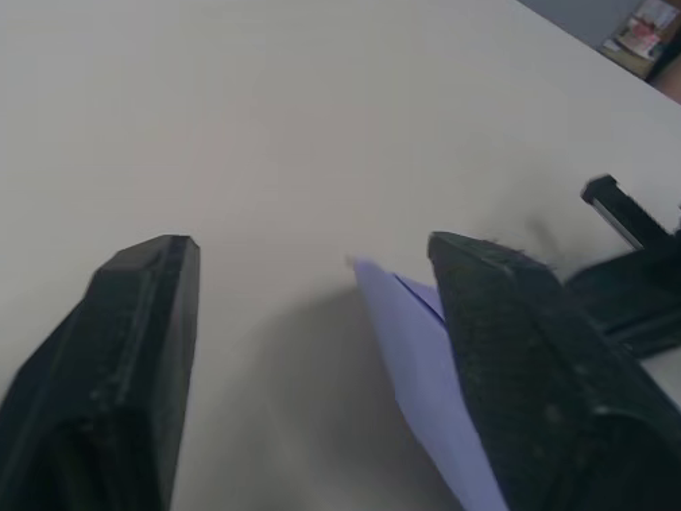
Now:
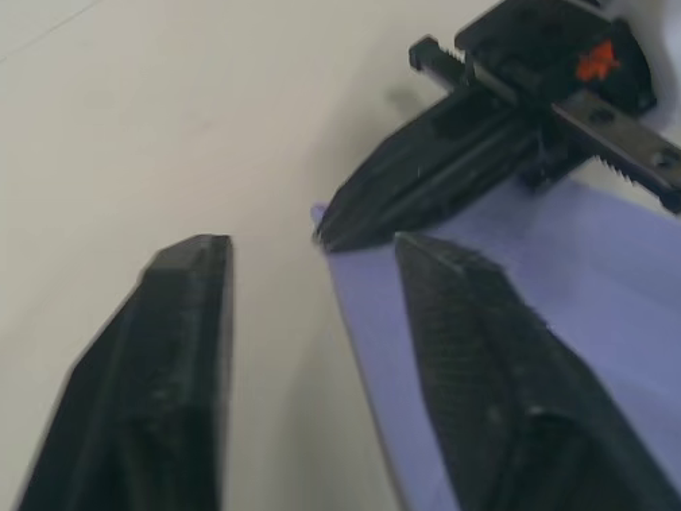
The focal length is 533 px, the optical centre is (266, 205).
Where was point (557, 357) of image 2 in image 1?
on the gripper
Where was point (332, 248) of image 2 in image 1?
moved
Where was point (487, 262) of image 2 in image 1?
on the gripper
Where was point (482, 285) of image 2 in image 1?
on the gripper
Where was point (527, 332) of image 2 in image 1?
on the gripper
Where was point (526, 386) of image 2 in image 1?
on the gripper
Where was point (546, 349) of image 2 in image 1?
on the gripper
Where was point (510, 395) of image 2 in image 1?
on the gripper
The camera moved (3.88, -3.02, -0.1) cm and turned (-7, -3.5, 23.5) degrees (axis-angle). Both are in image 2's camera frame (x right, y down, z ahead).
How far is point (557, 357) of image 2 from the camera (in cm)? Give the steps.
Same point in image 1: it moves with the camera, so can't triangulate
Depth by eye ≈ 6.2 cm
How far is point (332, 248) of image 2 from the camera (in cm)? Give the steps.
Same point in image 1: it moved, so can't triangulate
Depth by eye ≈ 17.0 cm
